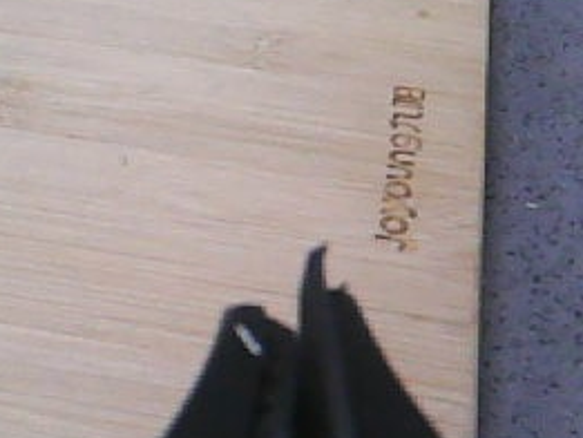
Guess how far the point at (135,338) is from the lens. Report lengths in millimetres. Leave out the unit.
268
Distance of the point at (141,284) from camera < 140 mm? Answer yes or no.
no
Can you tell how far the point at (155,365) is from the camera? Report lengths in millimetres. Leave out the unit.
263
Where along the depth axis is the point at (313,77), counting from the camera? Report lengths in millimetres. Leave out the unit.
342
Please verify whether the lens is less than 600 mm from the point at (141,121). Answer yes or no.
yes
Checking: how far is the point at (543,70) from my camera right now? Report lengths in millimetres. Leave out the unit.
381
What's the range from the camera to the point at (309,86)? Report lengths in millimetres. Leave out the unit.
339
